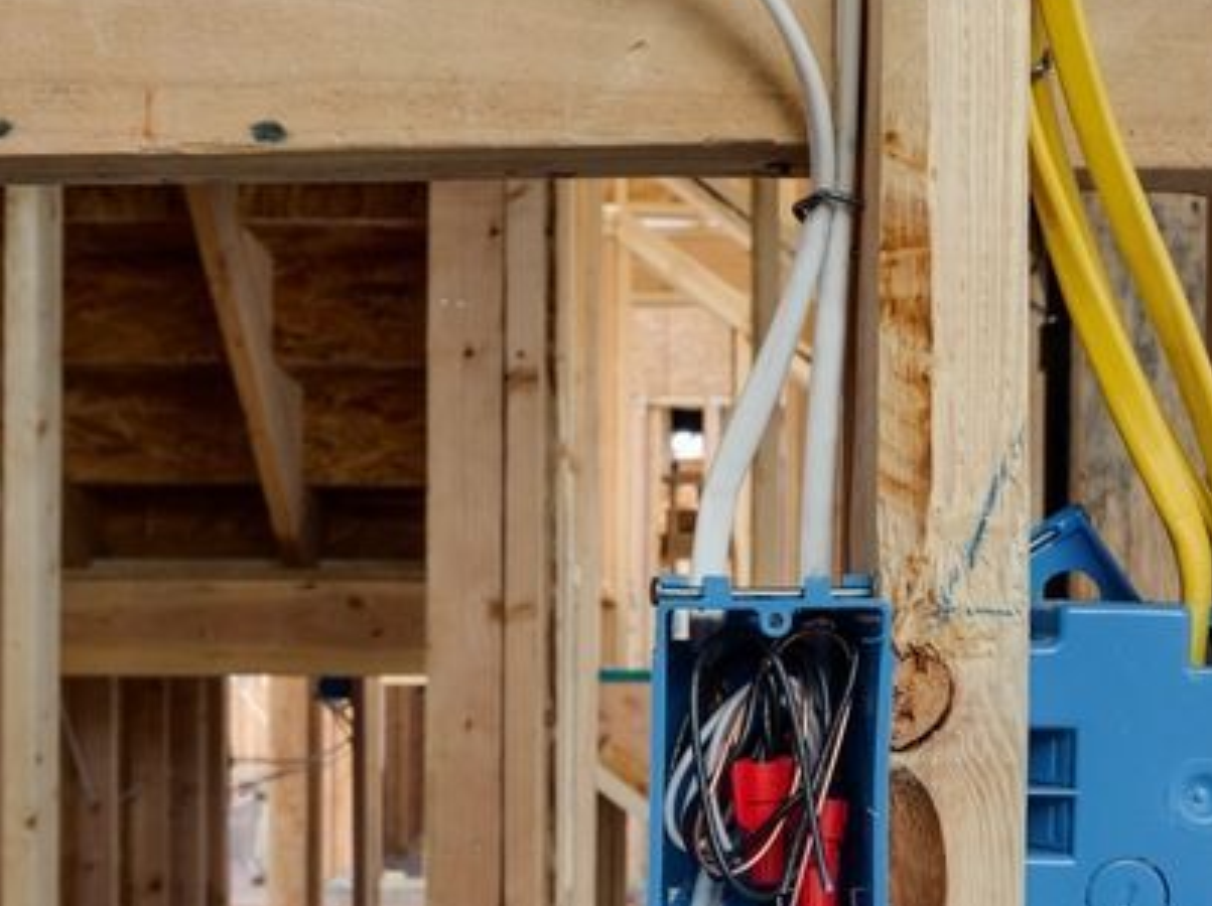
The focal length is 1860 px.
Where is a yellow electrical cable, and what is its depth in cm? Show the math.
Location: (1122, 366)
Endpoints: (1026, 107), (1207, 644)
Size in pixels = sqrt((1207 - 1026)^2 + (644 - 107)^2) = 567 px
Physical size ≈ 14.4 cm
Depth = focal length * physical size / size in pixels = 1860 * 14.4 / 567 = 47.2 cm
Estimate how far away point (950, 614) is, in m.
0.415
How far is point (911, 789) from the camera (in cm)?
41.8
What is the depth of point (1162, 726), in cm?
45.9
